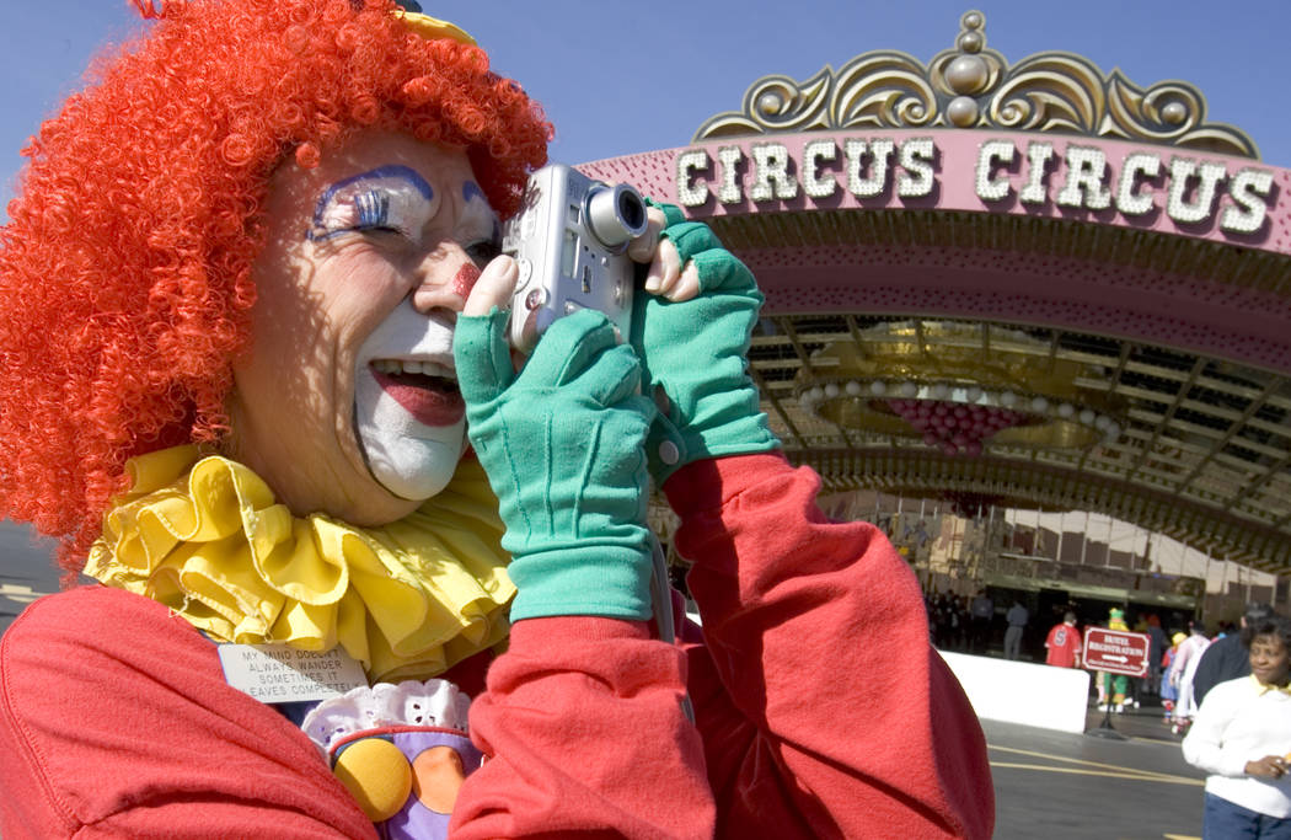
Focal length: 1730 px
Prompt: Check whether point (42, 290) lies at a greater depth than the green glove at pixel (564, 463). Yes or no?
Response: Yes

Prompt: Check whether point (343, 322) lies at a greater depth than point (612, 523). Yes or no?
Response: Yes

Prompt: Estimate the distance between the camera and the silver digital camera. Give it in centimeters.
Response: 93.0

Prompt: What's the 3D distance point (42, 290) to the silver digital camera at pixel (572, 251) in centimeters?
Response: 32.4

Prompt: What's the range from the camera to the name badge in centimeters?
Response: 93.9

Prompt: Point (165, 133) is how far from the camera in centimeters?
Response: 99.5

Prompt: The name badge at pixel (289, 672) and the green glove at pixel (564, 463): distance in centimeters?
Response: 21.6

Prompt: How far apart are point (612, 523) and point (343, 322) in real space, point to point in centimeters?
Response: 23.5

